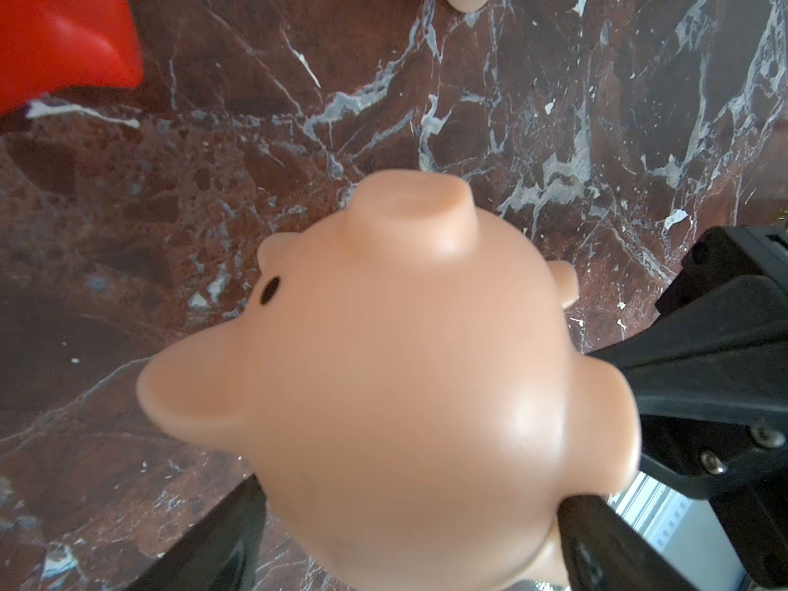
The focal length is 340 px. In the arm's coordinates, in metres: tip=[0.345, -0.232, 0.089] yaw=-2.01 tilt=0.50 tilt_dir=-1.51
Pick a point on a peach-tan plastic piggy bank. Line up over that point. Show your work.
Peach-tan plastic piggy bank: pixel (409, 403)
Going straight down, the gripper lands at: (409, 494)
Gap right in the picture: about -0.011 m
Gap up in the picture: about 0.039 m
Picture right, in the arm's axes = (cos(yaw), sin(yaw)) = (cos(-2.01), sin(-2.01)) = (-0.425, -0.905)
Picture up, in the arm's axes = (-sin(yaw), cos(yaw)) = (0.905, -0.425)
Move = gap right * picture right + gap up * picture up = -0.011 * (-0.425, -0.905) + 0.039 * (0.905, -0.425) = (0.040, -0.007) m
New position = tip + move = (0.345, -0.232) + (0.040, -0.007) = (0.385, -0.239) m
Length of the move = sqrt(0.040^2 + (-0.007)^2) = 0.041 m
Lined up to begin with (within 0.02 m)? 0.041 >= 0.02, so no
